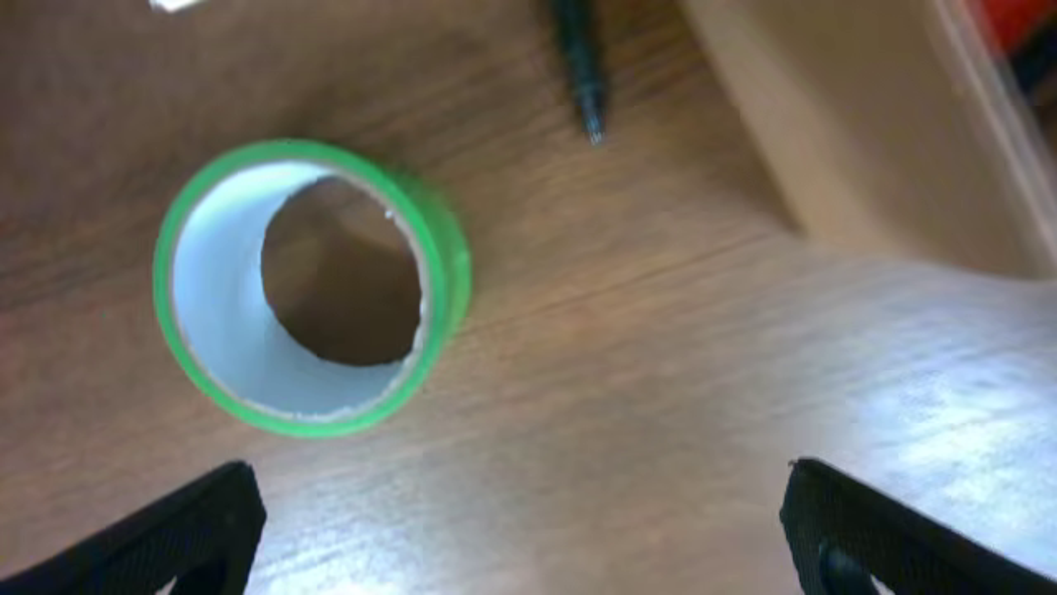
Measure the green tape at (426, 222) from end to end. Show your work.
Physical size ≈ 9.0 cm
Edge pixels: (162, 228), (441, 350)
Apparent size = √((441 - 162)² + (350 - 228)²) = 305 px
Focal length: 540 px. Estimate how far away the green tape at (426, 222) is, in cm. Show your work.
Distance = focal length · physical size / apparent size = 540 · 9.0 / 305 = 15.9 cm
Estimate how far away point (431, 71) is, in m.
0.193
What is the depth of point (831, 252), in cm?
19.7
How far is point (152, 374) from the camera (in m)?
0.220
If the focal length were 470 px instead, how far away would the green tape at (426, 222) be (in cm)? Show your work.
Distance = focal length · physical size / apparent size = 470 · 9.0 / 305 = 13.9 cm
